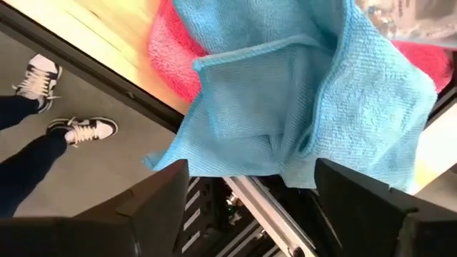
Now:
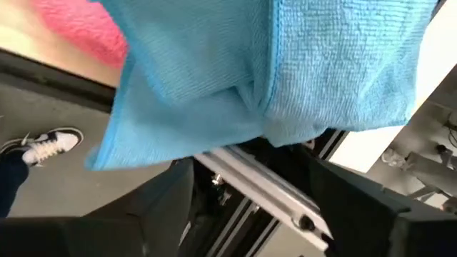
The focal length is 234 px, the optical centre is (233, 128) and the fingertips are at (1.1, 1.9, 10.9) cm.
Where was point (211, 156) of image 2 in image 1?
[235, 181]
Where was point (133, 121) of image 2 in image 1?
[189, 142]
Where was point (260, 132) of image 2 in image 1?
[278, 172]
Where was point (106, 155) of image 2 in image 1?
[163, 160]
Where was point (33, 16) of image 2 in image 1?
[143, 58]
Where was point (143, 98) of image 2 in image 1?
[201, 128]
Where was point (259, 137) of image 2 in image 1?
[276, 175]
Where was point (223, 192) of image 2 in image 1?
[234, 213]
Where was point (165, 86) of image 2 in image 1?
[220, 125]
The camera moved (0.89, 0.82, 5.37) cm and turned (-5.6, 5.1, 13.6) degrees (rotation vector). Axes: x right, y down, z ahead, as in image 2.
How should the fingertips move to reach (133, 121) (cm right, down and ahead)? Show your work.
Same point in image 1: (189, 142)
Lens distortion: small
Corrected for the turn = (189, 142) rotated by (5.6, -5.1, -13.6) degrees = (169, 132)
Parallax in x = 169 - 133 = 36 px
Pixels from centre = 169 - 233 = -64 px
Depth = (focal length * move right - pixels from centre * move ahead) / parallax = (234 * 0.89 - (-64) * 5.37) / 36 = (208.26 - (-343.68)) / 36 = 551.94 / 36 = 15.3 cm
Right of the camera = (x - centre x) * depth / focal length = (133 - 233) * 15.3 / 234 = -6.5 cm
Down from the camera = (y - centre y) * depth / focal length = (121 - 128) * 15.3 / 234 = -0.5 cm
Offset = (right, down, depth) - fingertips = (-6.5, -0.5, 15.3) - (1.1, 1.9, 10.9) = (-7.6, -2.4, 4.4) cm
If I closed now, would that point be between the fingertips? no
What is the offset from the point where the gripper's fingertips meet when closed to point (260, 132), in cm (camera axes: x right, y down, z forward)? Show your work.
Same point in image 1: (278, 172)
Lens distortion: small
Corrected for the turn = (278, 172) rotated by (5.6, -5.1, -13.6) degrees = (263, 139)
Parallax in y = 139 - 132 = 7 px, too small to triangulate
Estimated depth ~ 19.0 cm
Right of the camera = (x - centre x) * depth / focal length = (260 - 233) * 19.0 / 234 = 2.2 cm
Down from the camera = (y - centre y) * depth / focal length = (132 - 128) * 19.0 / 234 = 0.3 cm
Offset = (right, down, depth) - fingertips = (2.2, 0.3, 19.0) - (1.1, 1.9, 10.9) = (1.1, -1.6, 8.1) cm
If I closed now, would that point be between the fingertips? no
